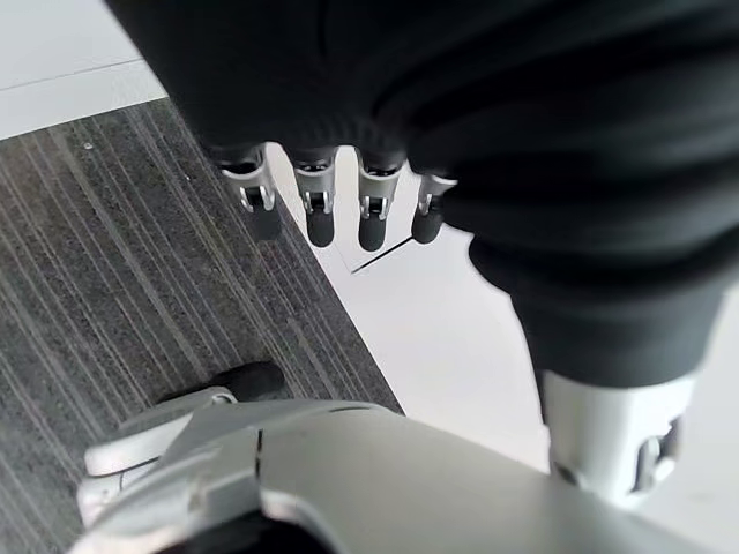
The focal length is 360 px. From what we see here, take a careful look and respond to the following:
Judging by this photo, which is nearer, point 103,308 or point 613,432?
point 613,432

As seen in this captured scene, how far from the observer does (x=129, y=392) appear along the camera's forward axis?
1.759ft

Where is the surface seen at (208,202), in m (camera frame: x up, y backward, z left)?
(0.163, -0.624, 0.293)

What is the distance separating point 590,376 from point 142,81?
737 mm

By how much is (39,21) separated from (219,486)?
60.2 cm

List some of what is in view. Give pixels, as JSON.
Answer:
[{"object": "dark striped carpet floor", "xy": [139, 287]}]

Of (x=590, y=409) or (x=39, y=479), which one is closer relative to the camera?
(x=590, y=409)

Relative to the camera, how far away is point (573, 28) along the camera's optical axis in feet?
0.122

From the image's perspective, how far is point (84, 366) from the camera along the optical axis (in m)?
0.518

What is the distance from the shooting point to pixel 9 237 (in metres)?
0.504

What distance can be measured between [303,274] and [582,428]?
0.632 metres

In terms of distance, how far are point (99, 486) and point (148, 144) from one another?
1.843 feet

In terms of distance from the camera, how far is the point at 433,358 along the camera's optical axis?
0.527 metres

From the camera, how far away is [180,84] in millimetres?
69

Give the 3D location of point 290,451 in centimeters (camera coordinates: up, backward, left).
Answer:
(-3.4, -7.9, 1.9)

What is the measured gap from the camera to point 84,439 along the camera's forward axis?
50.6 cm

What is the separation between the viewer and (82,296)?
53.0 centimetres

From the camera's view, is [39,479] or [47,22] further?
[39,479]
